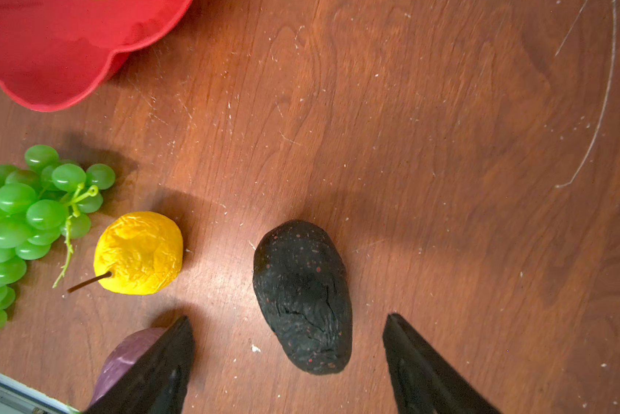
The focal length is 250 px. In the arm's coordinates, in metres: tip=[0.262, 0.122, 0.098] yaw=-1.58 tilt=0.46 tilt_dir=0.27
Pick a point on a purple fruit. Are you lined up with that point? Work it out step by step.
Purple fruit: at (125, 354)
Spot straight below the gripper: (295, 288)
Error right in the image ≈ -0.116 m
Error up in the image ≈ -0.056 m
Image right, in the arm's axes = (cos(yaw), sin(yaw)) = (cos(-1.58), sin(-1.58)) = (-0.009, -1.000)
Image up, in the arm's axes = (-sin(yaw), cos(yaw)) = (1.000, -0.009)
Move = error right × image right + error up × image up = -0.116 × (-0.009, -1.000) + (-0.056) × (1.000, -0.009) = (-0.055, 0.117) m
Goal = tip + move = (0.262, 0.122) + (-0.055, 0.117) = (0.207, 0.239) m
Distance to move = √((-0.055)² + 0.117²) = 0.129 m
Lined up (within 0.02 m)? 0.129 ≥ 0.02, so no
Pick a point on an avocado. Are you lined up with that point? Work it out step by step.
Avocado: at (301, 297)
Spot straight below the gripper: (295, 288)
Error right in the image ≈ 0.003 m
Error up in the image ≈ -0.005 m
Image right, in the arm's axes = (cos(yaw), sin(yaw)) = (cos(-1.58), sin(-1.58)) = (-0.009, -1.000)
Image up, in the arm's axes = (-sin(yaw), cos(yaw)) = (1.000, -0.009)
Move = error right × image right + error up × image up = 0.003 × (-0.009, -1.000) + (-0.005) × (1.000, -0.009) = (-0.005, -0.003) m
Goal = tip + move = (0.262, 0.122) + (-0.005, -0.003) = (0.257, 0.119) m
Distance to move = √((-0.005)² + (-0.003)²) = 0.006 m
Lined up (within 0.02 m)? 0.006 < 0.02, so yes
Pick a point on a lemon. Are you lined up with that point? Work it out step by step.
Lemon: at (138, 253)
Spot straight below the gripper: (295, 288)
Error right in the image ≈ -0.098 m
Error up in the image ≈ 0.011 m
Image right, in the arm's axes = (cos(yaw), sin(yaw)) = (cos(-1.58), sin(-1.58)) = (-0.009, -1.000)
Image up, in the arm's axes = (-sin(yaw), cos(yaw)) = (1.000, -0.009)
Move = error right × image right + error up × image up = -0.098 × (-0.009, -1.000) + 0.011 × (1.000, -0.009) = (0.012, 0.098) m
Goal = tip + move = (0.262, 0.122) + (0.012, 0.098) = (0.274, 0.220) m
Distance to move = √(0.012² + 0.098²) = 0.099 m
Lined up (within 0.02 m)? 0.099 ≥ 0.02, so no
